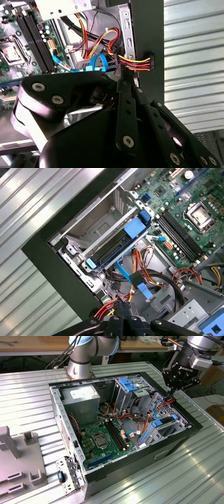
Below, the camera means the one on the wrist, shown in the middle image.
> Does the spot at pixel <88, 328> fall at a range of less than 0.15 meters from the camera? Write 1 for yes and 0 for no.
1
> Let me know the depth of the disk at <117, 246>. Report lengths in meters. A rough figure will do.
0.21 meters.
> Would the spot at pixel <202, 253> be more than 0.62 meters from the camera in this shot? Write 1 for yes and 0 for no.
0
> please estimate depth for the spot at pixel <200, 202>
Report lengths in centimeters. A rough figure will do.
33 centimeters.
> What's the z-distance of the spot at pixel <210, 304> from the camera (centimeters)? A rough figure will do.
21 centimeters.
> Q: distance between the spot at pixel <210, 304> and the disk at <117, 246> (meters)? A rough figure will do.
0.17 meters.
